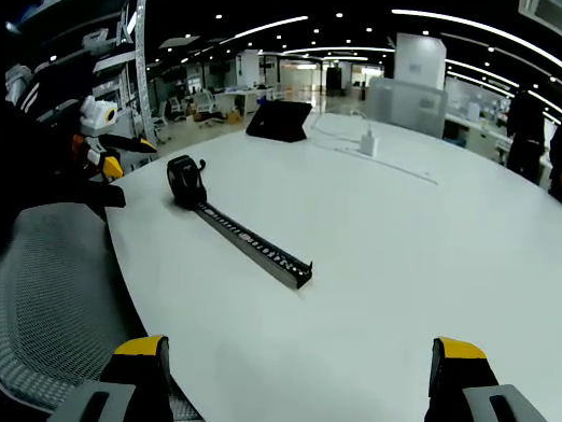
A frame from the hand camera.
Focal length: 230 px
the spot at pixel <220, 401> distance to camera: 0.131 metres.
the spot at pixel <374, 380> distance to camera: 0.139 metres.
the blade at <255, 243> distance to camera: 0.280 metres.
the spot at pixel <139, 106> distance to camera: 0.913 metres.
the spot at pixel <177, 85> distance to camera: 4.558 metres.
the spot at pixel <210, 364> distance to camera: 0.161 metres.
